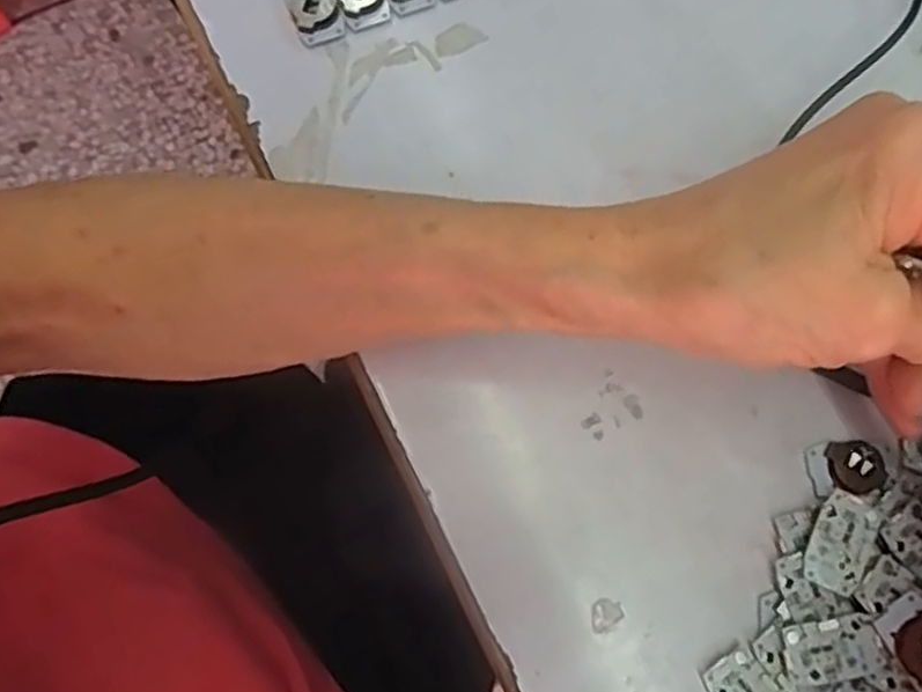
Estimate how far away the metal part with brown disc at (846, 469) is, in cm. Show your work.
Opposite edges: (805, 468), (886, 468)
True size ≈ 2.7 cm
Size in pixels = 886 - 805 = 81 px
Focal length ≈ 830 px
Distance from the camera = focal length × true size / size in pixels = 830 × 2.7 / 81 = 27.7 cm
